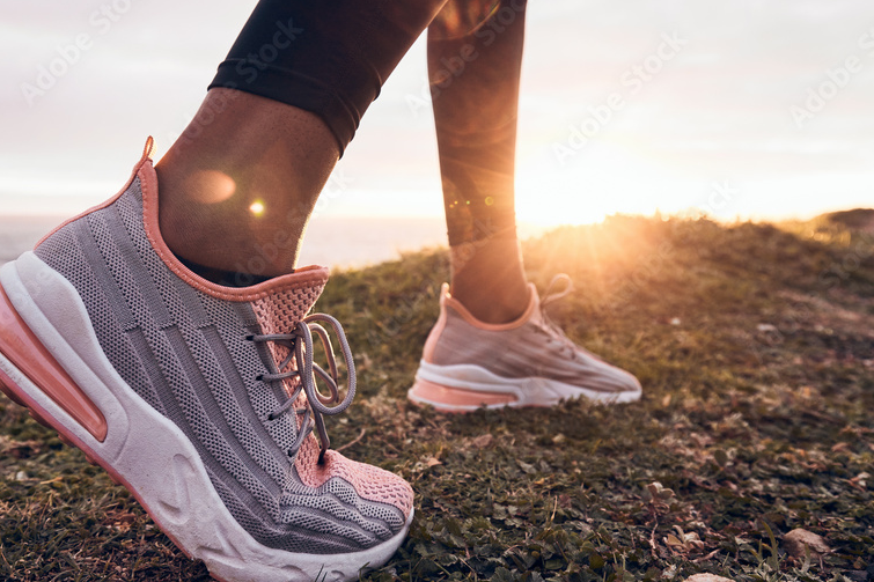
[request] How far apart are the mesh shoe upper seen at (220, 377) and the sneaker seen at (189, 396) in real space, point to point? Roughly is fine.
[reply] 2 cm
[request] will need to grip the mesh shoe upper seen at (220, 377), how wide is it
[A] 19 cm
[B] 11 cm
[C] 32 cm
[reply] B
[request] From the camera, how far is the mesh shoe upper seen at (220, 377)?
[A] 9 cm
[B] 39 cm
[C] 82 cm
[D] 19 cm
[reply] B
